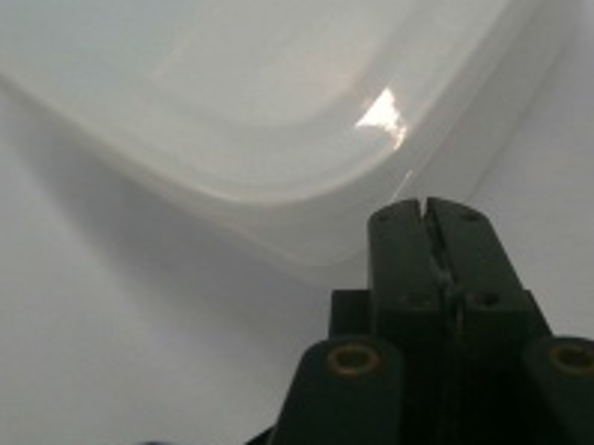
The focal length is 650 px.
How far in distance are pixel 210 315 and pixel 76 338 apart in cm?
3.7

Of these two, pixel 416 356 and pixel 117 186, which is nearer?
pixel 416 356

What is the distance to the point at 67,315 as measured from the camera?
0.181 meters

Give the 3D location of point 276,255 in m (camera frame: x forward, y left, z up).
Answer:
(0.169, 0.005, -0.008)

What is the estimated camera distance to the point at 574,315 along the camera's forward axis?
143 millimetres

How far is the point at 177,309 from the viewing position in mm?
173

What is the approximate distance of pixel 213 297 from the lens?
171 millimetres

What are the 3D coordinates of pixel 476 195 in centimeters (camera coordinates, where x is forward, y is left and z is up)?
(16.1, -4.6, 0.7)

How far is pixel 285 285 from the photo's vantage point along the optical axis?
6.57 inches

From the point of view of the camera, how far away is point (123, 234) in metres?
0.186

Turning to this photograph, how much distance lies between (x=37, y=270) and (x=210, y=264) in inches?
2.02

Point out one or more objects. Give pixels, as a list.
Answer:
- container (291,40)

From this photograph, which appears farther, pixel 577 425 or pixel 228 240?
pixel 228 240

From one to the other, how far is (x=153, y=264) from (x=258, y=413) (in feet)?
0.165

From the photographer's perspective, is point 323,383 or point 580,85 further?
point 580,85

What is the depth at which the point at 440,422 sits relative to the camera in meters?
0.078

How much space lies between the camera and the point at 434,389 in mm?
78
